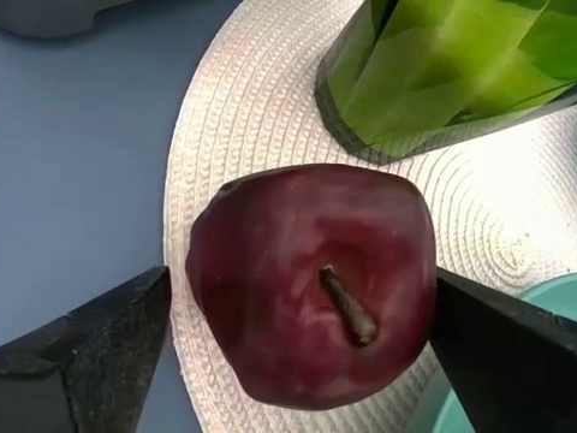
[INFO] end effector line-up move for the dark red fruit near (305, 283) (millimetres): 1 right / 15 up
